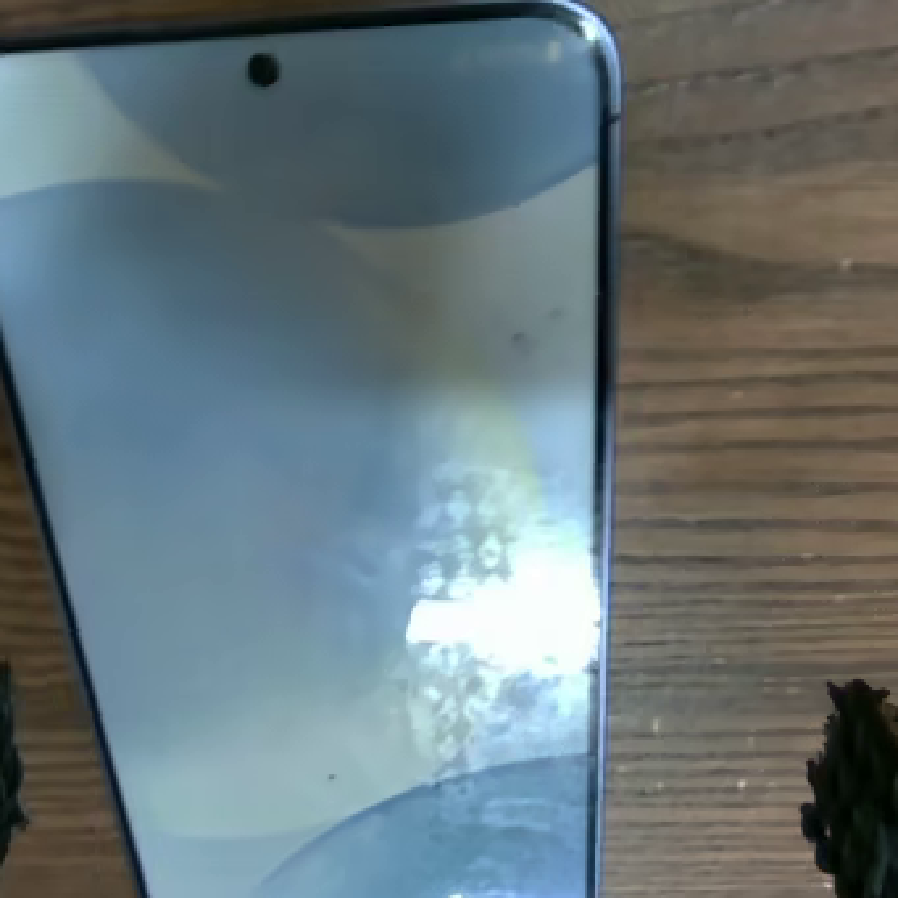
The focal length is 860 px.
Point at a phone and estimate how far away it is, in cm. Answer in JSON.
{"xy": [288, 206], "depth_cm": 9.8}
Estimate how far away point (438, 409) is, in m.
0.107
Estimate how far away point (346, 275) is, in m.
0.101
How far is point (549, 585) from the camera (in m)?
0.117
